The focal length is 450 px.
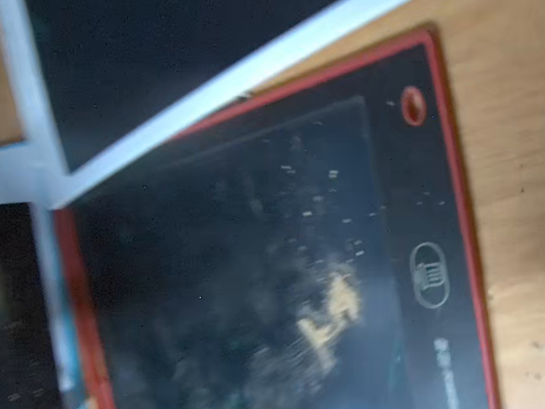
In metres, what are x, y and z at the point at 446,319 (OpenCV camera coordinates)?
(0.057, 0.035, 0.137)

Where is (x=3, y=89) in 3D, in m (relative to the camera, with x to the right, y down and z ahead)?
(-0.133, -0.053, 0.300)

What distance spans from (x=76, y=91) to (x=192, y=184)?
8.2 cm

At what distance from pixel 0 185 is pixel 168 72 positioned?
0.14m

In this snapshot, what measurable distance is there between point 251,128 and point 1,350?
22.9 cm

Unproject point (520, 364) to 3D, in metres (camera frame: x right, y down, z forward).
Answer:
(0.077, 0.047, 0.122)

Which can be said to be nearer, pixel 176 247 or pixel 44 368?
pixel 176 247

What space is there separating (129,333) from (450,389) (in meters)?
0.17

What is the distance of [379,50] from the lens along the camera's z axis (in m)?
0.15

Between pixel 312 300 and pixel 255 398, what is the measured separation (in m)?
0.05

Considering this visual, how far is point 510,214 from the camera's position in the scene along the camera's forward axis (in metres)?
0.12

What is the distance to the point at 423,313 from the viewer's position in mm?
143

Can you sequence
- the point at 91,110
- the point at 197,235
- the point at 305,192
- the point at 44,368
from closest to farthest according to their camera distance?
the point at 305,192
the point at 197,235
the point at 91,110
the point at 44,368

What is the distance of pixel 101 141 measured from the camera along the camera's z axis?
24.9 cm

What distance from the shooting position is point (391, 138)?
150mm

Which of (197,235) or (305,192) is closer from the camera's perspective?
(305,192)

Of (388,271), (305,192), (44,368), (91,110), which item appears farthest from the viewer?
(44,368)

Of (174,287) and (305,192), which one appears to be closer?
(305,192)

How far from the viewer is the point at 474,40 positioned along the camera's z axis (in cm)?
13.2

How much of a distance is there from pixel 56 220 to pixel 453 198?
0.22 metres

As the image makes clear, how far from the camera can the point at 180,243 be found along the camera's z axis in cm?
21.8

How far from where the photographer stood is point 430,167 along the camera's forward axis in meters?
0.14

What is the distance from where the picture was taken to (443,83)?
0.14 metres
